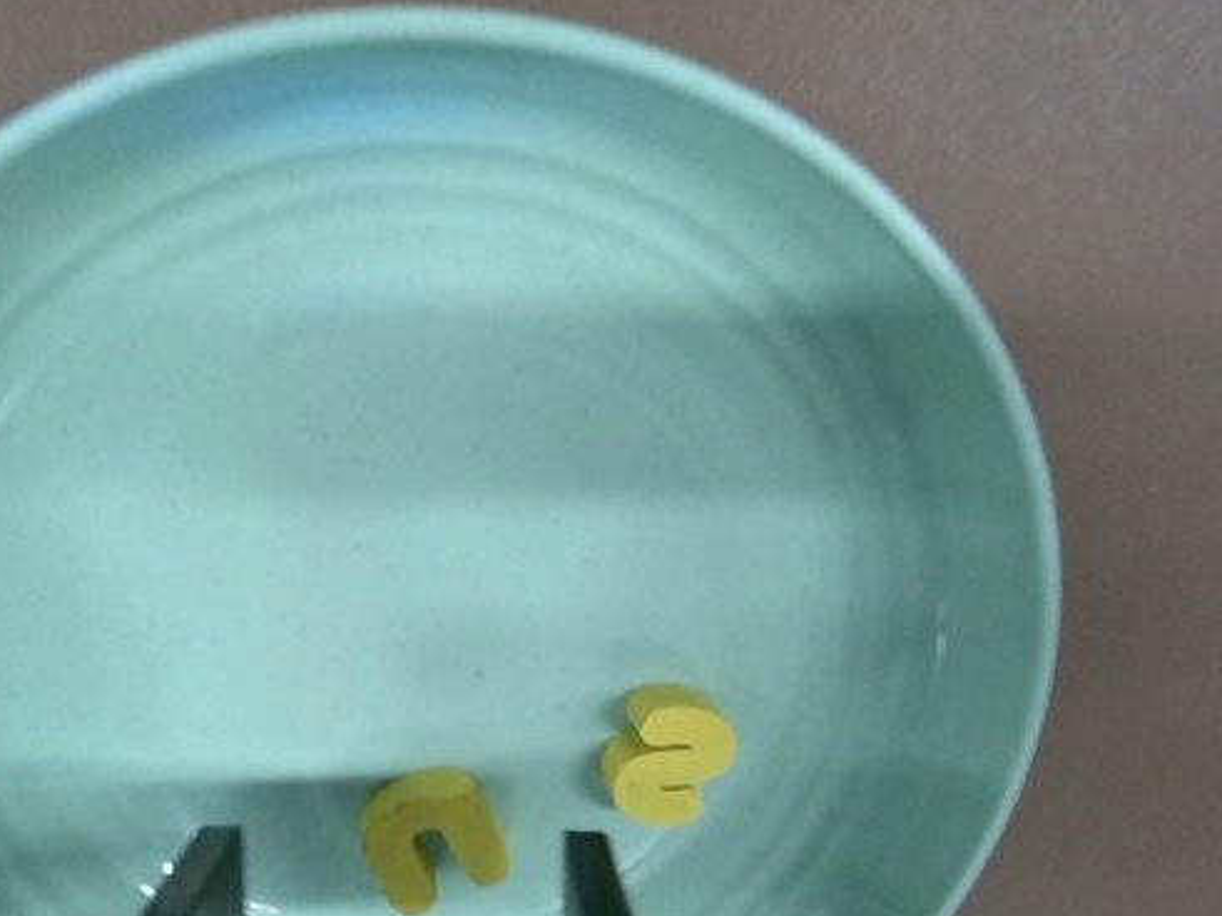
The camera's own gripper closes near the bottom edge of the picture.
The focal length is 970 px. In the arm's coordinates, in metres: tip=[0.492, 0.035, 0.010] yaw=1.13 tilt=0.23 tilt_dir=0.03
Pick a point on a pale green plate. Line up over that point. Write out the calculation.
Pale green plate: pixel (357, 392)
Going straight down, the gripper lands at: (406, 859)
Offset right in the picture ≈ -0.004 m
Offset up in the picture ≈ 0.082 m
Picture right, in the arm's axes = (cos(yaw), sin(yaw)) = (cos(1.13), sin(1.13)) = (0.427, 0.904)
Picture up, in the arm's axes = (-sin(yaw), cos(yaw)) = (-0.904, 0.427)
Move = offset right × picture right + offset up × picture up = -0.004 × (0.427, 0.904) + 0.082 × (-0.904, 0.427) = (-0.076, 0.031) m
Goal = tip + move = (0.492, 0.035) + (-0.076, 0.031) = (0.416, 0.066) m
Distance to move = √((-0.076)² + 0.031²) = 0.082 m
Lined up before the move (within 0.02 m)? 0.082 ≥ 0.02, so no
